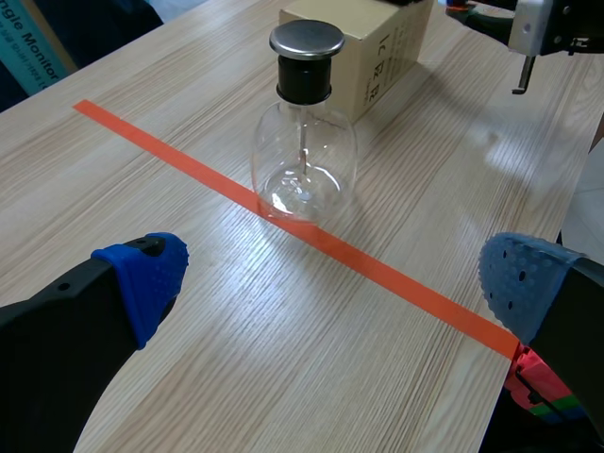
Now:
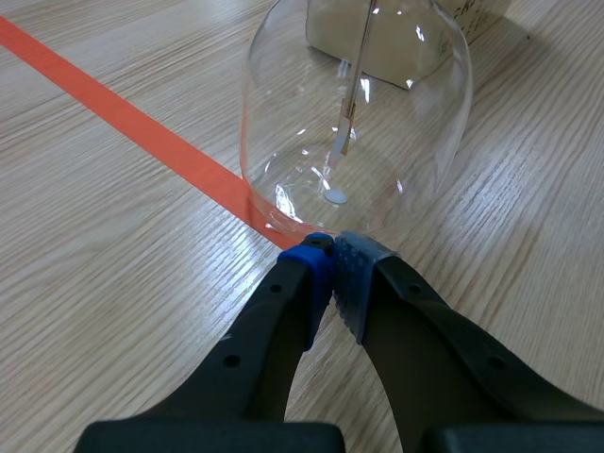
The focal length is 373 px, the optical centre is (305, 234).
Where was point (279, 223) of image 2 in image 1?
[276, 213]
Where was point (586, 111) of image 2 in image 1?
[459, 128]
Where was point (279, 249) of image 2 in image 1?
[276, 227]
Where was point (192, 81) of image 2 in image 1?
[217, 135]
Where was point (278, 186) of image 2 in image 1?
[274, 193]
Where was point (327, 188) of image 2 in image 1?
[300, 192]
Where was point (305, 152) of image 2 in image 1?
[286, 172]
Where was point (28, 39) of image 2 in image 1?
[114, 117]
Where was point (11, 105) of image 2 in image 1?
[118, 161]
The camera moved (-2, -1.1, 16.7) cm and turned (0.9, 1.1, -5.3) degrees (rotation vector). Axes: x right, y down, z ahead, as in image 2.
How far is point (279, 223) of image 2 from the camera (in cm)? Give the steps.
In image 1: (276, 213)
Lens distortion: small
Corrected for the turn = (276, 213) rotated by (-0.9, -1.1, 5.3) degrees = (271, 216)
Parallax in x = 271 - 279 = -8 px, too small to triangulate
Depth ≈ 17.9 cm
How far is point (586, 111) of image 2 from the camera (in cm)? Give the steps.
In image 1: (459, 128)
Lens distortion: small
Corrected for the turn = (459, 128) rotated by (-0.9, -1.1, 5.3) degrees = (459, 149)
Parallax in x = 459 - 586 = -127 px
Pixels from centre = 459 - 305 = 154 px
Depth = (focal length · move right - pixels from centre · move ahead) / parallax = (373 · (-2) - 154 · 16.7) / (-127) = (-746 - 2571.8) / (-127) = -3317.8 / (-127) = 26.1 cm
